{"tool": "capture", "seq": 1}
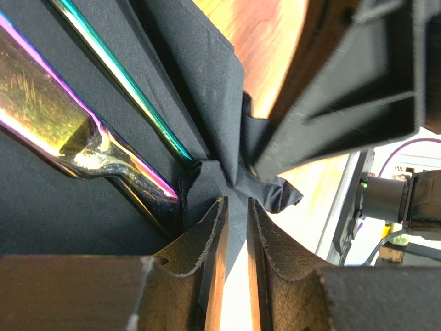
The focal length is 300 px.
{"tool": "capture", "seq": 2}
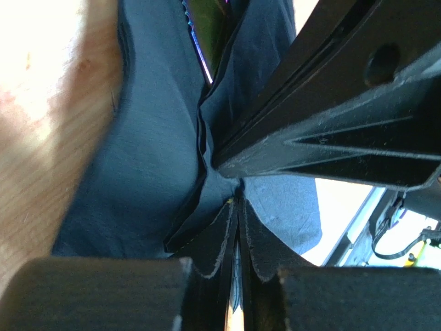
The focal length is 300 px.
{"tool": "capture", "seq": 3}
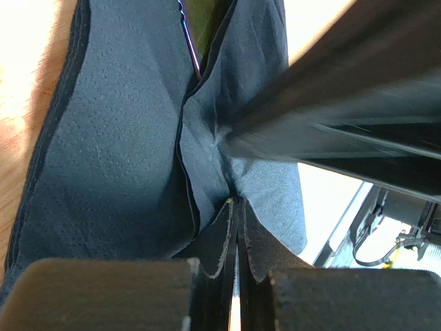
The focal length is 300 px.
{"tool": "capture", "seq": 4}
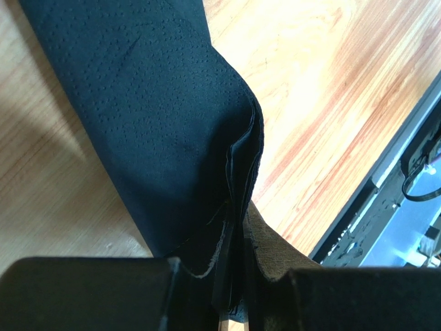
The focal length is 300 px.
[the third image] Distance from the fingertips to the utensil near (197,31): 0.082 metres.
